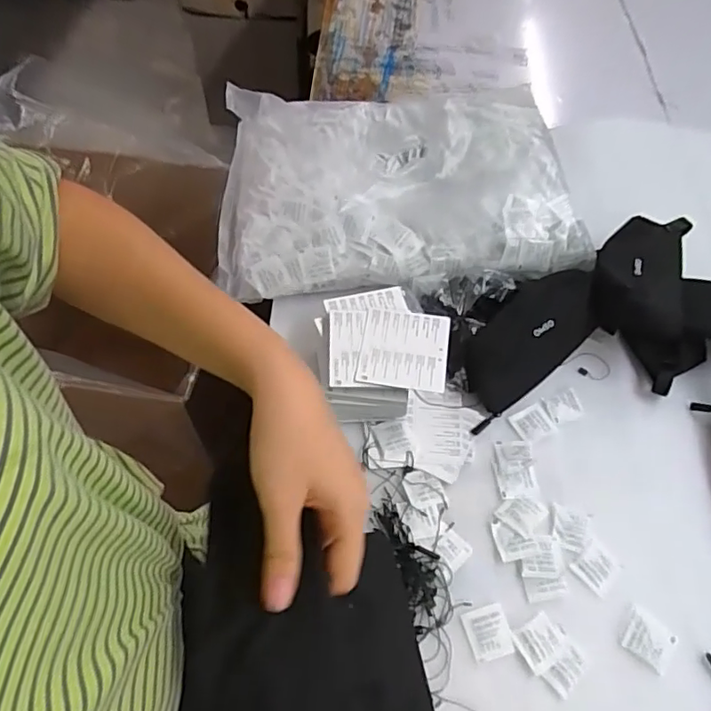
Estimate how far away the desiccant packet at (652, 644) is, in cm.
51.1
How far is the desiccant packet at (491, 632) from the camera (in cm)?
50.6
